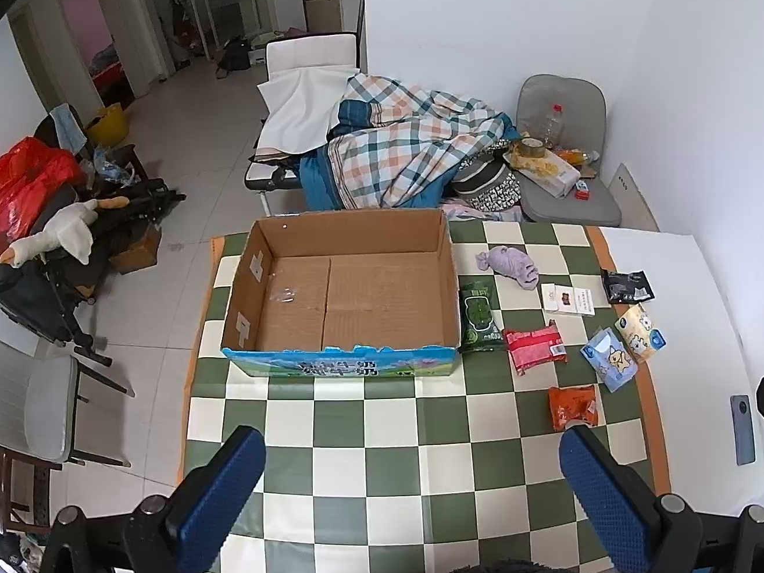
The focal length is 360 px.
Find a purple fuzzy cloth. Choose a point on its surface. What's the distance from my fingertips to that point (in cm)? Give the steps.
Where the fingertips would meet: pixel (411, 416), depth ~ 13.1 cm
Purple fuzzy cloth: pixel (507, 262), depth ~ 60.1 cm
Ahead = object depth - fingertip depth = 60.1 - 13.1 = 47.0 cm
Right of the fingertips ~ 16.5 cm
Down from the fingertips ~ -14.2 cm
Total distance = sqrt(ahead**2 + right**2 + down**2) = sqrt(47.0**2 + 16.5**2 + (-14.2)**2) = 51.8 cm
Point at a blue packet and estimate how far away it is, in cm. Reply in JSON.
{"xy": [613, 364], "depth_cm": 52.6}
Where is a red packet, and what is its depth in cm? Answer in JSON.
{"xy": [529, 348], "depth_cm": 54.2}
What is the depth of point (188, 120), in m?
2.18
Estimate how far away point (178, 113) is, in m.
2.27
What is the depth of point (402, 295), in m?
0.60
